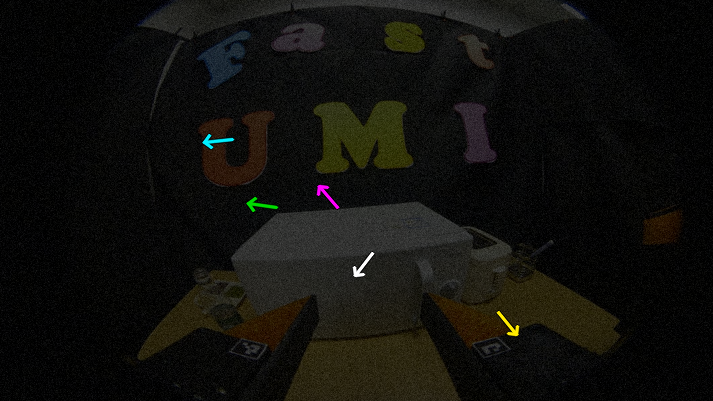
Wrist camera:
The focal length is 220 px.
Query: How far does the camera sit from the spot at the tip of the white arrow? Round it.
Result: 29 cm.
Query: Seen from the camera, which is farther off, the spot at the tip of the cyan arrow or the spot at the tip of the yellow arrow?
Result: The spot at the tip of the cyan arrow.
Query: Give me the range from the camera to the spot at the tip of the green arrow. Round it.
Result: 66 cm.
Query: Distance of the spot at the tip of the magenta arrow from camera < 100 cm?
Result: Yes.
